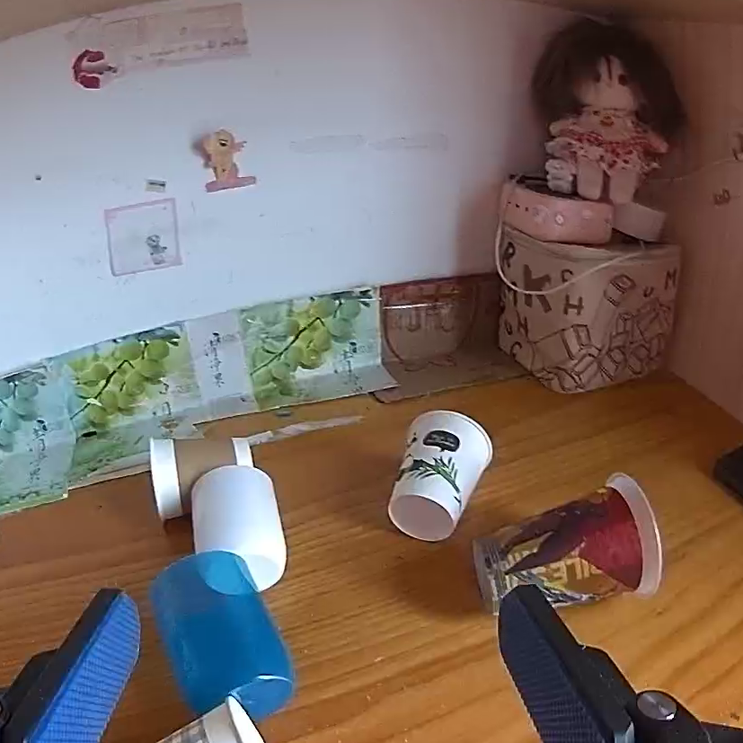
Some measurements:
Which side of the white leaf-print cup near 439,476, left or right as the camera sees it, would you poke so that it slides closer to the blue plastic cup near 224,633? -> right
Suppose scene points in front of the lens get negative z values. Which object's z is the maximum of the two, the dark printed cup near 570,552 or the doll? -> the dark printed cup
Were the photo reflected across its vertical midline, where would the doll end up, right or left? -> left
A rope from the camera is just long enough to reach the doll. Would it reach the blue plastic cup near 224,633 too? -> yes
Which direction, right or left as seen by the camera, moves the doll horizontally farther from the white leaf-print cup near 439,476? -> right
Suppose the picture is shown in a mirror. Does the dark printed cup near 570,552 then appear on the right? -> no
